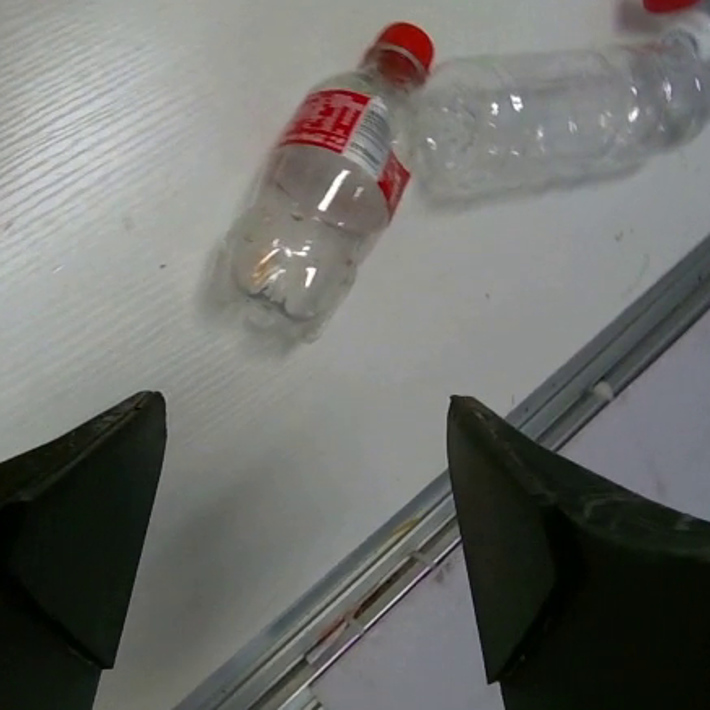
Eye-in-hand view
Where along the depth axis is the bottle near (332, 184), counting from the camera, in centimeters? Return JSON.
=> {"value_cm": 26.4}
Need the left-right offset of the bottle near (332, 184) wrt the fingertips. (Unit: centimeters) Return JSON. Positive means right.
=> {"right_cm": 0.7}
